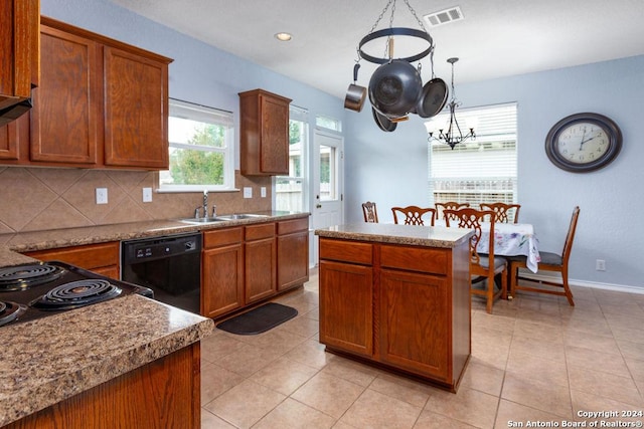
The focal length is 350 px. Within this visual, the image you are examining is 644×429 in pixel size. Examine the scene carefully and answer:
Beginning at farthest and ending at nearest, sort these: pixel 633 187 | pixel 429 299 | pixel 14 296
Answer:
1. pixel 633 187
2. pixel 429 299
3. pixel 14 296

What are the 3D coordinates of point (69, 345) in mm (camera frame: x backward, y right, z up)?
(-684, -493, -256)

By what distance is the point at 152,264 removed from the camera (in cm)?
252

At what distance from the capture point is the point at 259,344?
2695mm

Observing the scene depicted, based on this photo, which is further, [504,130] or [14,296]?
[504,130]

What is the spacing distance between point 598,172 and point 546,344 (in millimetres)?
2631

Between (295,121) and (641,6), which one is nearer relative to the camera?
(641,6)

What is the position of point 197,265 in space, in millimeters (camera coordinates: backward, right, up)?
(-2840, -1009, -417)

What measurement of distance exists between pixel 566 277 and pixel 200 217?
370 centimetres

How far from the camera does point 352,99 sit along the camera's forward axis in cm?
279

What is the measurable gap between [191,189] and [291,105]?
6.28 ft

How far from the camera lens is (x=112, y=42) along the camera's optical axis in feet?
8.21

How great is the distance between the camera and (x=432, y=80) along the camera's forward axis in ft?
8.89

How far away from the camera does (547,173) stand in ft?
14.6

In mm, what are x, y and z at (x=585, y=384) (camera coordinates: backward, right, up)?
(-2129, 1602, -1035)

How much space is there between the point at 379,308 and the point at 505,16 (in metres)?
2.75

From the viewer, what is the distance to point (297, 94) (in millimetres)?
4812

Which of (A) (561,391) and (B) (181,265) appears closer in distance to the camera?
(A) (561,391)

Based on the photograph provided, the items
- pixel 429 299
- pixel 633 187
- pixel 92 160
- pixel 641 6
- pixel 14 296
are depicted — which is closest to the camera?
pixel 14 296

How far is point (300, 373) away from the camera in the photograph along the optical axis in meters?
2.28

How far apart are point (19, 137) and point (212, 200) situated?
1751 mm

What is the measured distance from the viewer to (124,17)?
2934 mm

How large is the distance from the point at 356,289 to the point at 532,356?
1.39m
